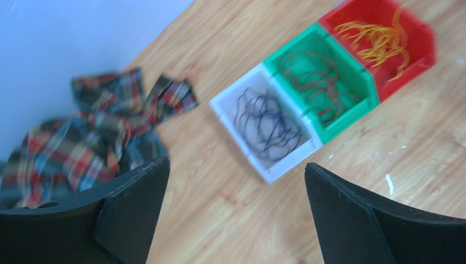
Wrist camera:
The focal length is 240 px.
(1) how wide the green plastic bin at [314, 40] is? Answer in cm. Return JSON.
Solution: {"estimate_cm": 12.1}
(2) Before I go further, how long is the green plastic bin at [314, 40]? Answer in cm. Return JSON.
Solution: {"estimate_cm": 18.1}
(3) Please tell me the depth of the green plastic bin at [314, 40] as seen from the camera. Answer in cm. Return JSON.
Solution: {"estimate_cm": 44.2}
